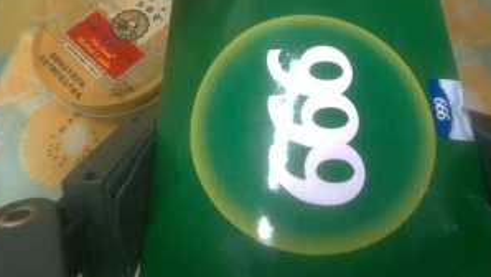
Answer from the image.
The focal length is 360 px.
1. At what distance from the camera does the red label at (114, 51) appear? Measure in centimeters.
Around 18.2 cm.
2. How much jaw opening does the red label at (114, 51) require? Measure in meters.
Around 0.017 m.
